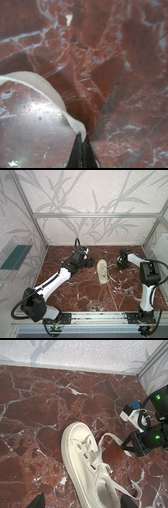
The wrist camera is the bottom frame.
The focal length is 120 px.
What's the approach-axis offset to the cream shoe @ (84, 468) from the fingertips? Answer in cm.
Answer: 15.2
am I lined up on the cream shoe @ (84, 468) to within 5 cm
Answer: no
